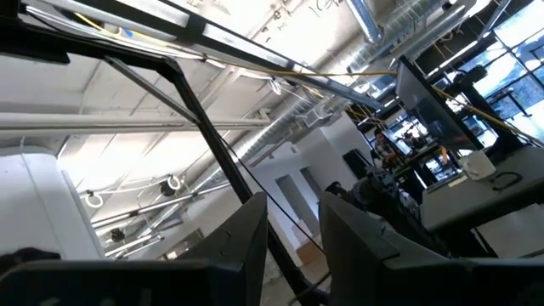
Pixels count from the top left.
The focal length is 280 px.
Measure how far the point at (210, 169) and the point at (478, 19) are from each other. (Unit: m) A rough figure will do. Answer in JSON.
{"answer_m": 5.6}
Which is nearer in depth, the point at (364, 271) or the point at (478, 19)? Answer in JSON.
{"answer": "point at (364, 271)"}
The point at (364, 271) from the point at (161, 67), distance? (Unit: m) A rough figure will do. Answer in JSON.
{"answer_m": 0.9}
